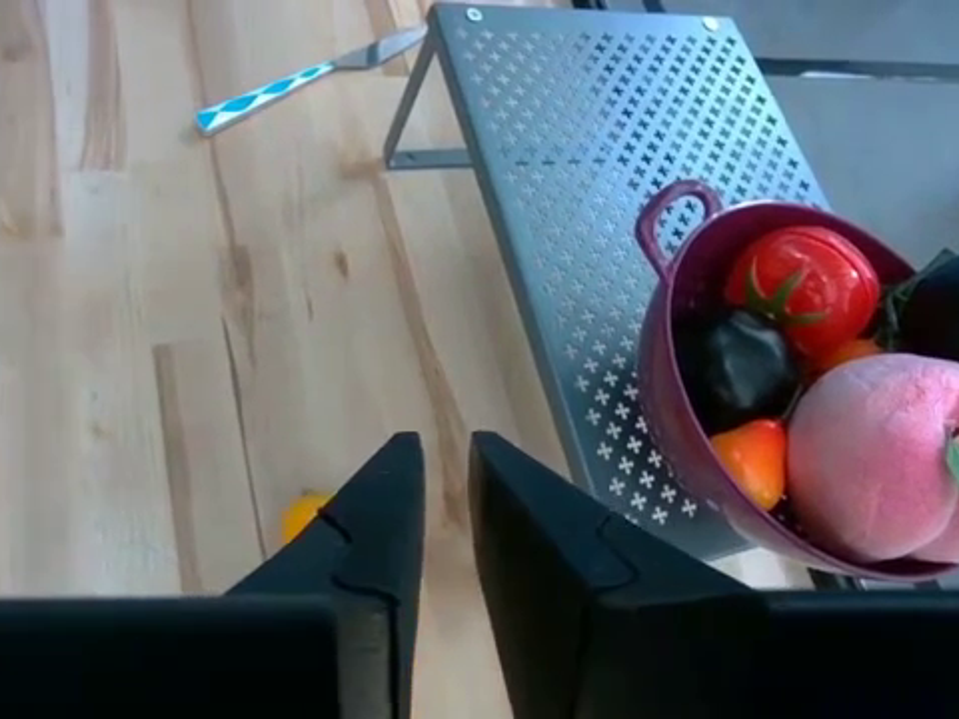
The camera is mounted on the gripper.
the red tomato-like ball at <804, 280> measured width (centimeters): 5.2
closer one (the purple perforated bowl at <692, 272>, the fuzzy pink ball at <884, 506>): fuzzy pink ball
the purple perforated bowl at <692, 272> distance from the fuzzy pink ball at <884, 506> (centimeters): 10.7
